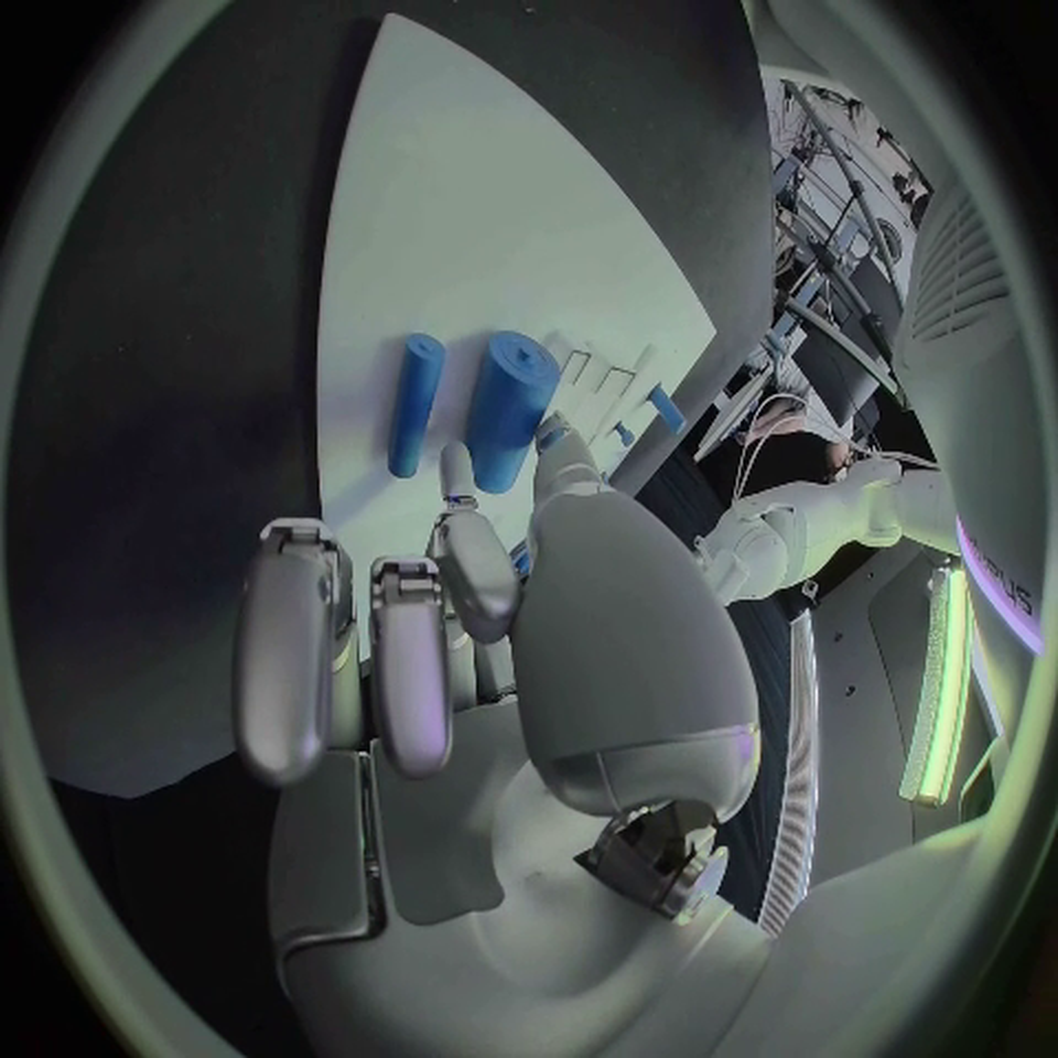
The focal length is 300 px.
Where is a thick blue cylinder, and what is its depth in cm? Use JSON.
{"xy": [424, 358], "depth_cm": 8.8}
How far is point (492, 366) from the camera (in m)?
0.107
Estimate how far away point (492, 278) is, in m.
0.096
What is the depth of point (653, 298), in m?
0.163
